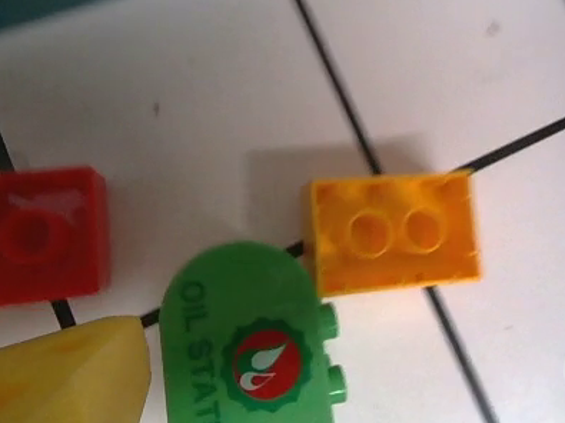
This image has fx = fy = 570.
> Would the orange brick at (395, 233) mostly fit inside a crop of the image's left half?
no
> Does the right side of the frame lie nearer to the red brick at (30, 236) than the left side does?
no
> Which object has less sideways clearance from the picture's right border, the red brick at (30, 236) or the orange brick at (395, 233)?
the orange brick
